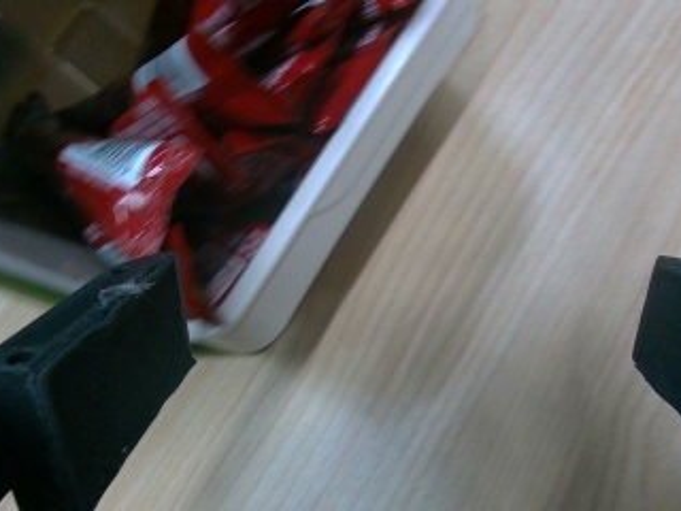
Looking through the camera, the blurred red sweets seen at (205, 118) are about 13.4 centimeters away.
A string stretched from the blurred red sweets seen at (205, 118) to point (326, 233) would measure 4.8 centimeters.
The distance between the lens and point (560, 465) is 12.2 centimeters.
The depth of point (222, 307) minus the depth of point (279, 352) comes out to -6.3 centimeters.
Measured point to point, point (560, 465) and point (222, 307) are 10.0 centimeters apart.
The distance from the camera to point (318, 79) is 13.6 centimeters.
